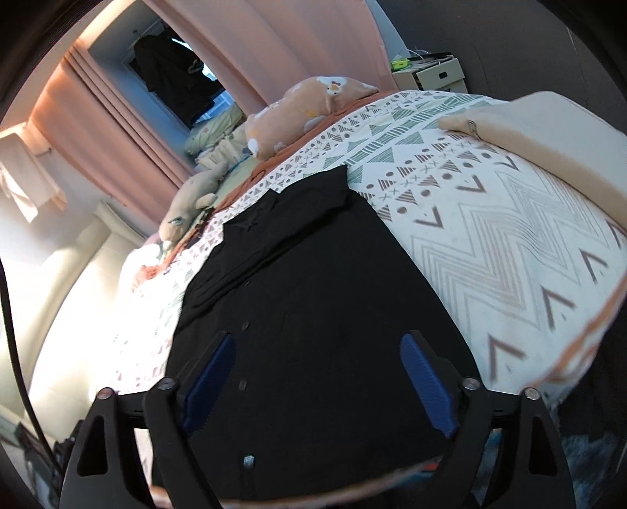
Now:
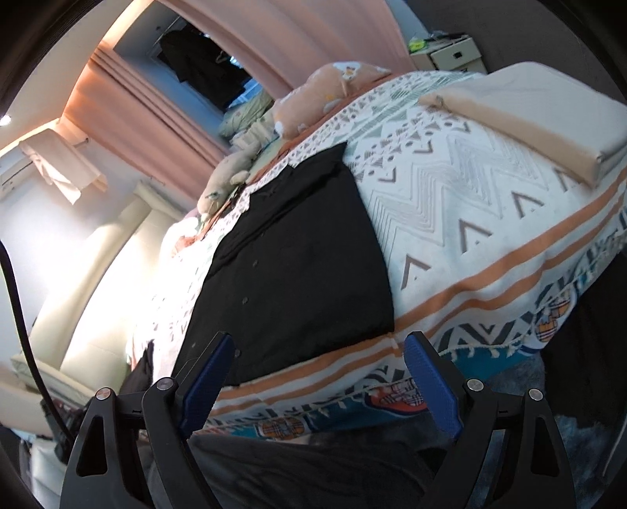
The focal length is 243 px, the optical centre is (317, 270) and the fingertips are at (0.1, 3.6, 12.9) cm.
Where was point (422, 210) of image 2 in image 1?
[496, 272]
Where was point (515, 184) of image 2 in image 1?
[581, 240]
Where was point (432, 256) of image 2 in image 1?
[528, 341]
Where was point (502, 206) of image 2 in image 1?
[576, 269]
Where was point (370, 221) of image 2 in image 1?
[427, 284]
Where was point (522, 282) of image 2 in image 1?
[592, 348]
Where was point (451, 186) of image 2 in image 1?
[526, 243]
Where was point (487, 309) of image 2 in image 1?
[561, 382]
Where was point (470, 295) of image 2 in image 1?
[556, 376]
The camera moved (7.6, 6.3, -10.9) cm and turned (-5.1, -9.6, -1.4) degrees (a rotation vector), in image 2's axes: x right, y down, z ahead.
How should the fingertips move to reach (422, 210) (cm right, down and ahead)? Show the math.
Same point in image 1: (496, 272)
Lens distortion: too large to triangulate
Depth by eye ≈ 26.3 cm
Right of the camera ≈ 12.5 cm
Down from the camera ≈ -7.2 cm
From the fingertips = (right, down, depth) − fingertips = (12.5, -7.2, 26.3) − (0.1, 3.6, 12.9) = (12.4, -10.8, 13.4) cm
Between the fingers? no
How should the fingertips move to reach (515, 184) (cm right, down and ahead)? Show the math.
Same point in image 1: (581, 240)
Lens distortion: too large to triangulate
Depth by eye ≈ 19.0 cm
Right of the camera ≈ 22.2 cm
Down from the camera ≈ -9.6 cm
From the fingertips = (right, down, depth) − fingertips = (22.2, -9.6, 19.0) − (0.1, 3.6, 12.9) = (22.1, -13.2, 6.1) cm
Between the fingers? no
